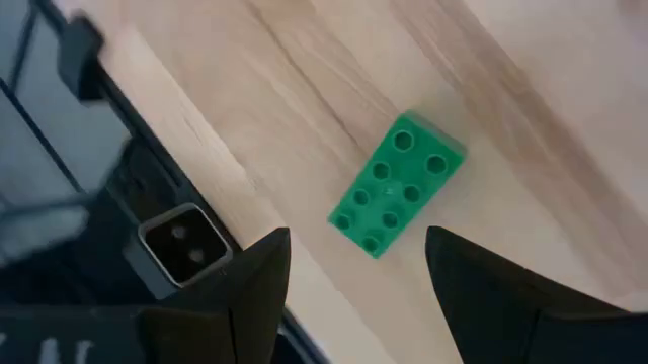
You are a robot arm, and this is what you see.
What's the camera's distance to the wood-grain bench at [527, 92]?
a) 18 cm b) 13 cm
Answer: b
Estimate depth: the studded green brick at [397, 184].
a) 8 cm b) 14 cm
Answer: b
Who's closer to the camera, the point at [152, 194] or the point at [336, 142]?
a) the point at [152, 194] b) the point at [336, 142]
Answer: b
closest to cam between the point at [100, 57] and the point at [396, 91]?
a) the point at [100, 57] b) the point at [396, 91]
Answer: b
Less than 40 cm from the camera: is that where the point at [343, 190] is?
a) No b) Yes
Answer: b
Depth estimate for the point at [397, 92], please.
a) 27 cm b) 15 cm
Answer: b
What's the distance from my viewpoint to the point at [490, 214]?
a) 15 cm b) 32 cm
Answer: a
